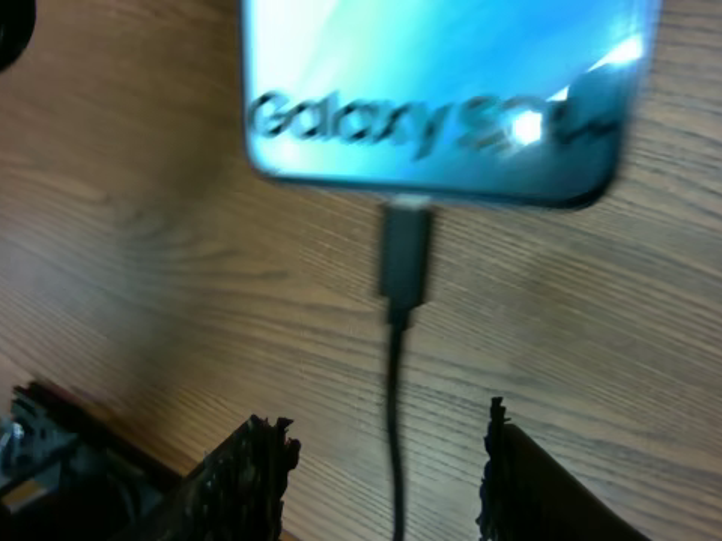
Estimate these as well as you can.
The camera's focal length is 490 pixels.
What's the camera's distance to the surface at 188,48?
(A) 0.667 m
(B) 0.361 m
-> B
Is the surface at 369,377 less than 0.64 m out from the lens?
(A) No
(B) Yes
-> B
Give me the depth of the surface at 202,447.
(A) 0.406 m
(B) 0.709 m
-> A
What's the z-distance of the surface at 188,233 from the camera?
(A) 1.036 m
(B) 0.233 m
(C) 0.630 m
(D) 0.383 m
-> D
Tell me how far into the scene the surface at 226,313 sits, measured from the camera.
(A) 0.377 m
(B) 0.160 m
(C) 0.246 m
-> A
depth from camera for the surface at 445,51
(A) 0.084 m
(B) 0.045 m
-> A
